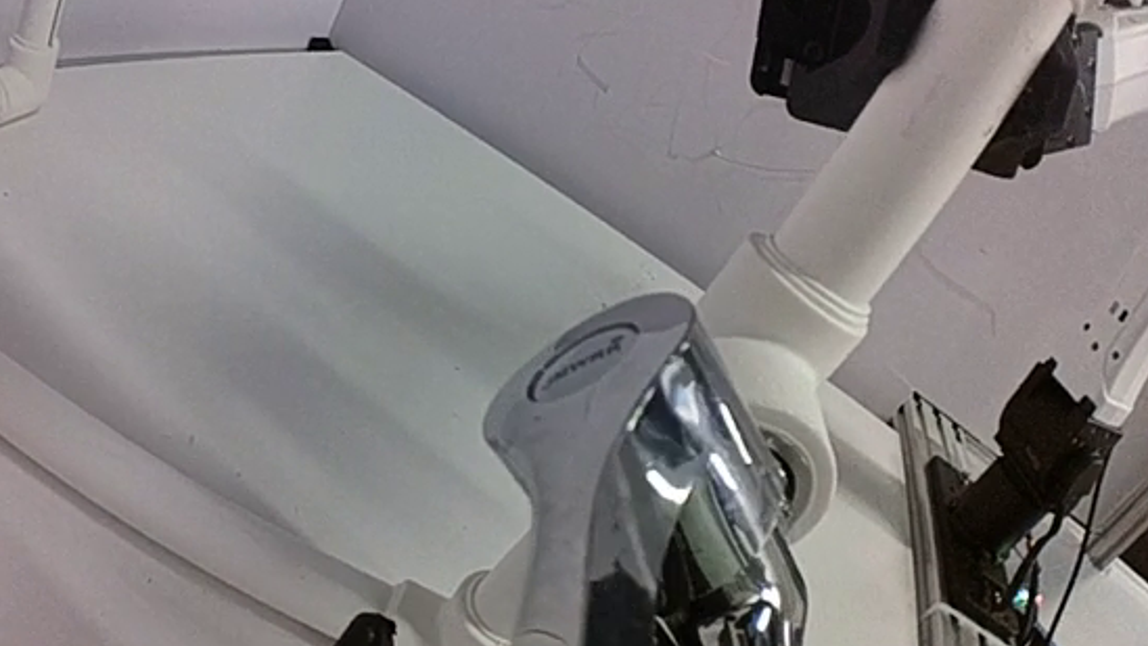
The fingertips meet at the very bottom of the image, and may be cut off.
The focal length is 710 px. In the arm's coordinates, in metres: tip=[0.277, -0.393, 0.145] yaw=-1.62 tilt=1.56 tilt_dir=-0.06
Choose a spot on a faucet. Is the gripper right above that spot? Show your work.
Faucet: at (645, 519)
Spot straight below the gripper: (515, 636)
Error right in the image ≈ 0.000 m
Error up in the image ≈ -0.005 m, after correcting for the viewing angle (in raw pixels, the point is above the landing spot)
Image right, in the arm's axes = (cos(yaw), sin(yaw)) = (cos(-1.62), sin(-1.62)) = (-0.049, -0.999)
Image up, in the arm's axes = (-sin(yaw), cos(yaw)) = (0.999, -0.049)
Move = error right × image right + error up × image up = 0.000 × (-0.049, -0.999) + (-0.005) × (0.999, -0.049) = (-0.005, 0.000) m
Target = tip + move = (0.277, -0.393) + (-0.005, 0.000) = (0.272, -0.393) m
Distance to move = √((-0.005)² + 0.000²) = 0.005 m
Lined up (within 0.02 m)? 0.005 < 0.02, so yes
